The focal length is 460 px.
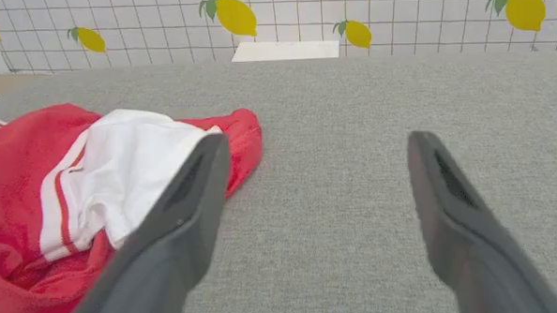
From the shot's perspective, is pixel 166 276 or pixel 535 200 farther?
pixel 535 200

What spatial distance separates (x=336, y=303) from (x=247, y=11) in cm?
80.1

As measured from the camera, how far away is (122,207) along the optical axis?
25.1 cm

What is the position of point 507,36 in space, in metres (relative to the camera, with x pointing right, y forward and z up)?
(0.474, 0.901, 0.250)

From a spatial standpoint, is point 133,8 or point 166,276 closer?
point 166,276

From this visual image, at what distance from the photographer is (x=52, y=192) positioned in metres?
0.255

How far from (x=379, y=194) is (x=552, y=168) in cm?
11.6

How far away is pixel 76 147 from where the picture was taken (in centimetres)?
30.2

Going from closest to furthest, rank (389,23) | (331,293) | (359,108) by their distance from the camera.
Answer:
(331,293) < (359,108) < (389,23)

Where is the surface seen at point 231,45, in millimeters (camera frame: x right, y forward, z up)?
(-105, 995, 247)

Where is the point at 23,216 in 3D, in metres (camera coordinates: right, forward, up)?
(-0.128, 0.237, -0.029)

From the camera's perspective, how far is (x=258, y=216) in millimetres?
287

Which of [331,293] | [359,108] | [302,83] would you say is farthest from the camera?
[302,83]

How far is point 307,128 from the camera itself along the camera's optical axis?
35.1 centimetres

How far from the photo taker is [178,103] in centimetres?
40.7

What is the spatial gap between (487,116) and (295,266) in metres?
0.194

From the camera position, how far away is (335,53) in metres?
0.920

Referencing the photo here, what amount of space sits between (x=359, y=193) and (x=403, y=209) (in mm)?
29

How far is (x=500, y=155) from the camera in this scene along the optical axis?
0.998 feet

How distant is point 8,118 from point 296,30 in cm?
63.8

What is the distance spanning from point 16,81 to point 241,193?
1.028 metres

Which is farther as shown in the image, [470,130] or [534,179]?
[470,130]

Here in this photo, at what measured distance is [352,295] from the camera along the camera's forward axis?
0.240 meters
